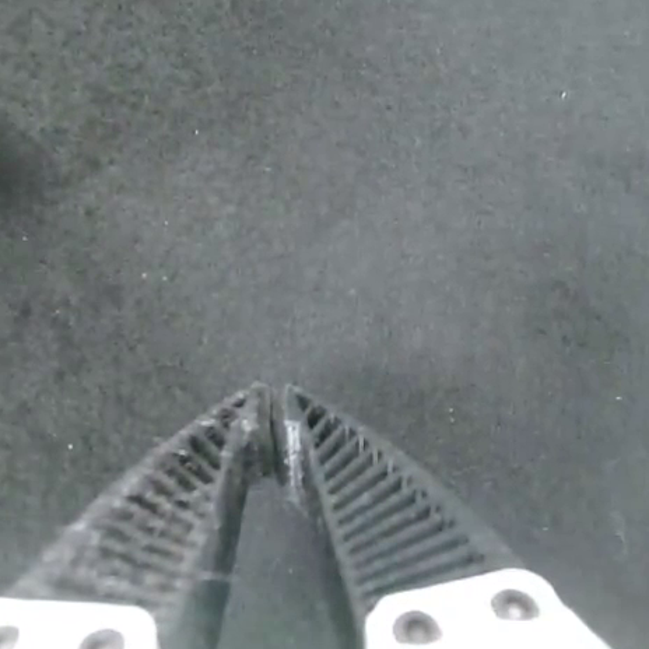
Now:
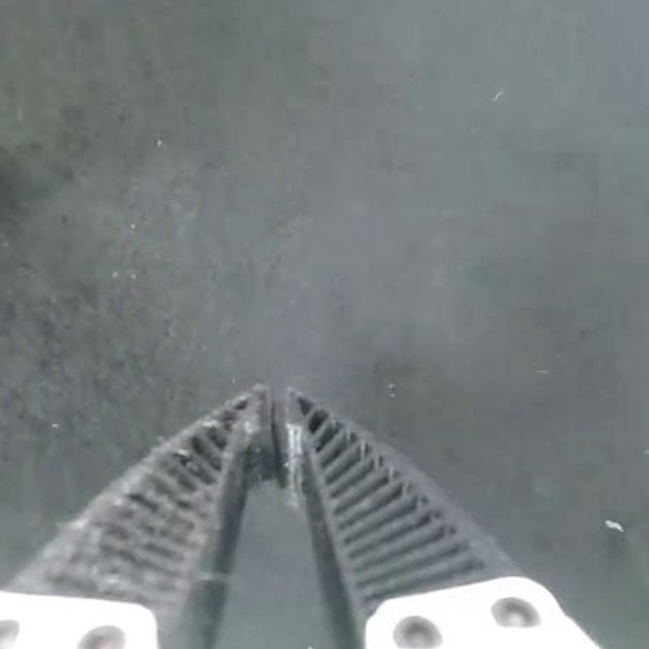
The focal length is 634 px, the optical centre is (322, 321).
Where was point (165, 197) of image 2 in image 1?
[202, 191]
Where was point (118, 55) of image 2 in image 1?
[153, 38]
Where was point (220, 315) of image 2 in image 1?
[260, 323]
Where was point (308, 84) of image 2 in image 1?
[359, 75]
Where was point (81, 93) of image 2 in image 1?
[113, 76]
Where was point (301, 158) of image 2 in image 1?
[351, 153]
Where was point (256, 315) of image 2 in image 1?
[301, 324]
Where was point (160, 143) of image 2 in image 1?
[197, 132]
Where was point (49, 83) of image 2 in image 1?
[78, 65]
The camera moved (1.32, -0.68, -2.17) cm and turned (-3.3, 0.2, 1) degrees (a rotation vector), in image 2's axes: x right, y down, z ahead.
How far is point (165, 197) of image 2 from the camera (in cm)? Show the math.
In image 1: (202, 191)
Lens distortion: small
With the camera's turn undone = (202, 191) rotated by (3.3, -0.2, -1) degrees = (195, 155)
Disparity in y = 155 - 197 = -42 px
Pixels from centre = 155 - 321 = -166 px
Depth = (focal length × move down - pixels from centre × move ahead) / disparity = (634 × (-0.68) - (-166) × (-2.17)) / (-42) = (-431.12 - 360.22) / (-42) = -791.34 / (-42) = 18.8 cm
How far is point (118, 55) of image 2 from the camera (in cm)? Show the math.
In image 1: (153, 38)
Lens distortion: small
With the camera's turn undone = (153, 38) rotated by (3.3, -0.2, -1) degrees = (140, -4)
Disparity in y = -4 - 55 = -59 px
Pixels from centre = -4 - 321 = -325 px
Depth = (focal length × move down - pixels from centre × move ahead) / disparity = (634 × (-0.68) - (-325) × (-2.17)) / (-59) = (-431.12 - 705.25) / (-59) = -1136.37 / (-59) = 19.3 cm
